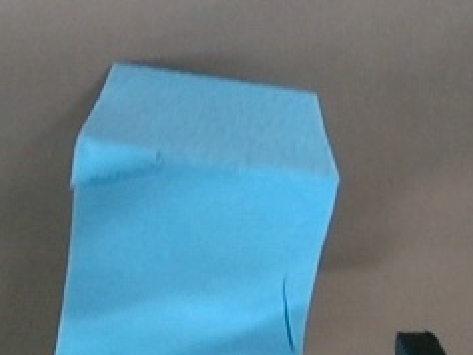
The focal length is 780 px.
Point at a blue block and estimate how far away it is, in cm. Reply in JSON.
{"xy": [204, 174], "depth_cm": 15.0}
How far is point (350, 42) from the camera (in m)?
0.217
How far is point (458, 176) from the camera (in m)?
0.228
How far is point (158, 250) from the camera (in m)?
0.154
